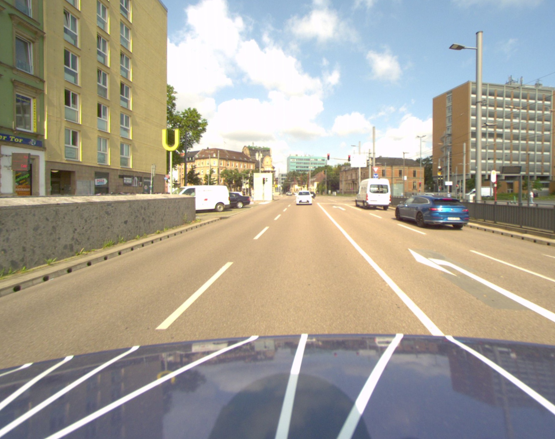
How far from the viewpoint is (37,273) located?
611 cm

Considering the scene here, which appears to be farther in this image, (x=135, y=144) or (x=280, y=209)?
(x=135, y=144)

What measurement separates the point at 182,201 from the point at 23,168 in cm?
1059

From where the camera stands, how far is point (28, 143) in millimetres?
17777

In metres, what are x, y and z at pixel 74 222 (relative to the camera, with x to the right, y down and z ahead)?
(-4.57, 0.03, 6.98)

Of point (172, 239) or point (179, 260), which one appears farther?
point (172, 239)

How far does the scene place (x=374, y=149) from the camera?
32672 millimetres

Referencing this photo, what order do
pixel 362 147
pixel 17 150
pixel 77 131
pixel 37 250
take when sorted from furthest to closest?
1. pixel 362 147
2. pixel 77 131
3. pixel 17 150
4. pixel 37 250

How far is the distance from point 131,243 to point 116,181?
19610 millimetres

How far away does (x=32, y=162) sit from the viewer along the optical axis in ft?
60.2

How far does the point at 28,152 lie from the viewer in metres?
18.1

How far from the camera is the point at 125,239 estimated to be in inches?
346

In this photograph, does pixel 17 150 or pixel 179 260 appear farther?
pixel 17 150

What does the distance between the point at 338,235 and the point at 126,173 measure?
23610 mm

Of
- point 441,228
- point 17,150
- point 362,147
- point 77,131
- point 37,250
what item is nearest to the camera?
point 37,250

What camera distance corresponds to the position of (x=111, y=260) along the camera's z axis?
7.41 meters

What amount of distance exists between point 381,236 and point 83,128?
74.2 feet

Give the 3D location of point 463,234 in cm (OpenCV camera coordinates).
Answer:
(606, 49, 859)

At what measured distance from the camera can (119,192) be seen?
86.2 ft

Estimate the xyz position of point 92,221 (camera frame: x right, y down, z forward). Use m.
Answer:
(-4.50, 0.01, 7.49)

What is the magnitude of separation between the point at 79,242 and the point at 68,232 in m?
0.42

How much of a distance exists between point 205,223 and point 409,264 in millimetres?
10066

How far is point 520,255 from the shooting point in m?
7.31
